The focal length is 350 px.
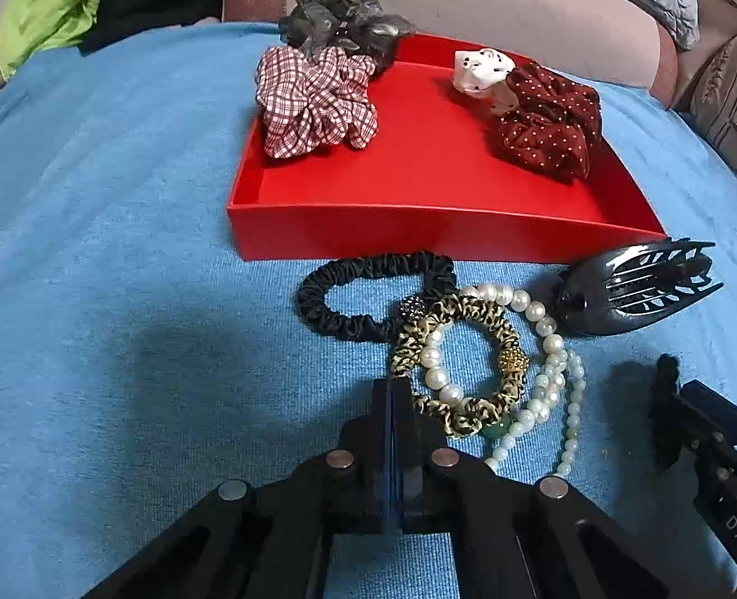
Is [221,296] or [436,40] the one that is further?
[436,40]

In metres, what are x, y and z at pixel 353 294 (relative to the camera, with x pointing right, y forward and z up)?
(-0.006, 0.147, 0.002)

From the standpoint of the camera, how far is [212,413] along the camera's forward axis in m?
0.116

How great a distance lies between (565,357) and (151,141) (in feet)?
0.917

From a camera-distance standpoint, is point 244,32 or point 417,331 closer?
point 417,331

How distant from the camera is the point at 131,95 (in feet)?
0.737

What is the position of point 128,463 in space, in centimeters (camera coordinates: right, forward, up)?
(-9.5, 10.0, -6.3)

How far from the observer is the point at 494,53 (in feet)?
0.763

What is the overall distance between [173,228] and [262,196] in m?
0.050

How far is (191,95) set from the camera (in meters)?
0.223

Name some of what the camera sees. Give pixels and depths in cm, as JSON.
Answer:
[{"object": "leopard-print scrunchie", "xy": [454, 421], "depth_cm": 11.4}, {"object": "checked scrunchie", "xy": [315, 104], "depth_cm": 16.5}, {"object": "red tray", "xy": [428, 238], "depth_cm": 14.6}, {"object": "black satin scrunchie", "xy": [350, 326], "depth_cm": 13.5}]

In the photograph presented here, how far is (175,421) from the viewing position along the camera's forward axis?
11.2 cm

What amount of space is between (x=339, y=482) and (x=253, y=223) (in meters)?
0.100

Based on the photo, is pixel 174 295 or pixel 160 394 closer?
pixel 160 394

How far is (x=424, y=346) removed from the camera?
13.4cm

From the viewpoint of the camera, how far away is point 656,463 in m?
0.113

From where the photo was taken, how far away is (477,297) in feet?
0.465

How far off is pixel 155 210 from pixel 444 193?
160 millimetres
